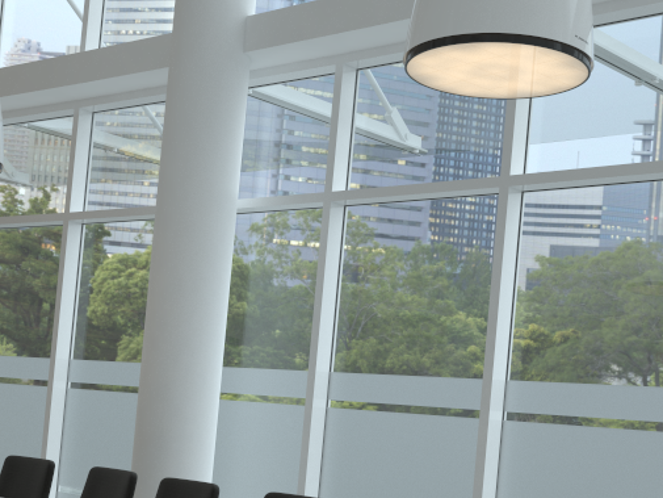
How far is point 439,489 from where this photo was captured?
8310 millimetres

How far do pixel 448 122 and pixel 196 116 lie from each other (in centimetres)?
198

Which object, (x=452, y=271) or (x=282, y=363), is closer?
(x=452, y=271)

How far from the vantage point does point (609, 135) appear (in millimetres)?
7988

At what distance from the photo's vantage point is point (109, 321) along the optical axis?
10828 mm

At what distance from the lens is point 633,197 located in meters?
7.78

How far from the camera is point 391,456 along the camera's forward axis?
28.3 ft

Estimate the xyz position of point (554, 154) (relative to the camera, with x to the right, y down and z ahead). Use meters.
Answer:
(1.52, -0.63, 8.24)

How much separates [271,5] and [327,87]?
1.06 m

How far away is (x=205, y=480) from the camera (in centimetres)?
905

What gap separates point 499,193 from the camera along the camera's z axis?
27.1 ft

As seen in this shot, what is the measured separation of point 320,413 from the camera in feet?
29.7

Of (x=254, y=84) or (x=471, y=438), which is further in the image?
(x=254, y=84)

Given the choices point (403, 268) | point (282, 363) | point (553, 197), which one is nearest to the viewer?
point (553, 197)

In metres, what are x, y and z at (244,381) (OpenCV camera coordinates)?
(-0.72, 1.11, 9.68)

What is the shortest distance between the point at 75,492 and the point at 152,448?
2.18 meters

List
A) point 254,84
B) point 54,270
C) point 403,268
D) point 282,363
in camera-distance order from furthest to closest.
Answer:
point 54,270
point 254,84
point 282,363
point 403,268

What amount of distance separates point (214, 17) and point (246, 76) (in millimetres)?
521

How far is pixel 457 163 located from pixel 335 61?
4.68 feet

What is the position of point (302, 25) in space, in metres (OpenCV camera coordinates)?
(-0.23, -1.69, 9.21)

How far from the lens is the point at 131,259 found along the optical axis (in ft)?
35.4

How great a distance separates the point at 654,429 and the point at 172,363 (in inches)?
144

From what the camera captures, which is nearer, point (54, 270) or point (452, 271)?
point (452, 271)
